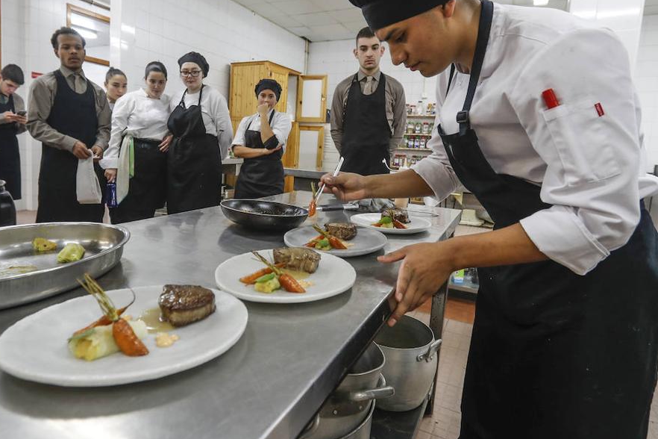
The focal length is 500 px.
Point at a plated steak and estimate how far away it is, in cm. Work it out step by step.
Location: (186, 303)
Endpoints: (159, 304), (213, 301)
Span in the image = sqrt((213 - 159)**2 + (304 - 301)**2) = 54 px
Physical span ~ 6.9 cm
Distance = focal length * physical span / span in the image = 500 * 6.9 / 54 = 63.9 cm
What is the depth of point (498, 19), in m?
0.798
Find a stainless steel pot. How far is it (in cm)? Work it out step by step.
Location: (407, 362)
Endpoints: (405, 410), (411, 317)
Span in the image = sqrt((411 - 405)**2 + (410 - 317)**2) = 93 px
Physical span ~ 23.0 cm
Distance = focal length * physical span / span in the image = 500 * 23.0 / 93 = 123.7 cm
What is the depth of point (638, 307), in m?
0.773
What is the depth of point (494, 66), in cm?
80.1
